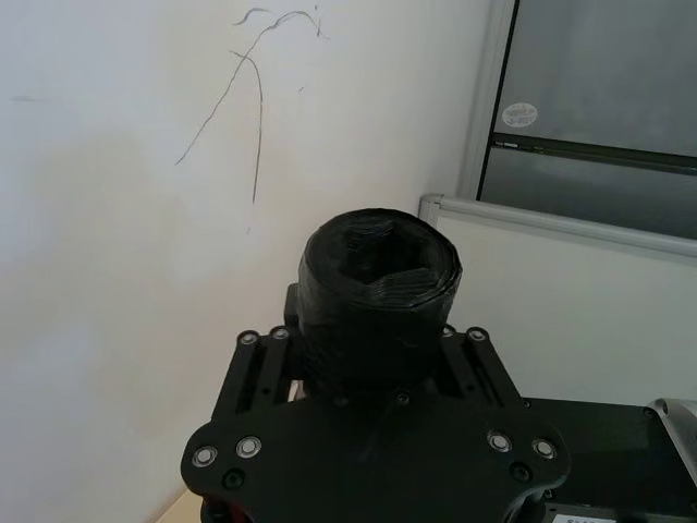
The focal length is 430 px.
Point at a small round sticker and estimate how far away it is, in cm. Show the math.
Pixel: (520, 117)
Endpoints: (501, 115), (537, 115)
Apparent size = 537 - 501 = 36 px
Actual size ≈ 7.7 cm
Distance from the camera = focal length · actual size / apparent size = 430 · 7.7 / 36 = 92.0 cm
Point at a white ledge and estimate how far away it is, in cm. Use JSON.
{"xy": [566, 224], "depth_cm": 68.5}
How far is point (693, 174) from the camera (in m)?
0.909
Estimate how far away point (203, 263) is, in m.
0.307
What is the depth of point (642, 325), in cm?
70.7
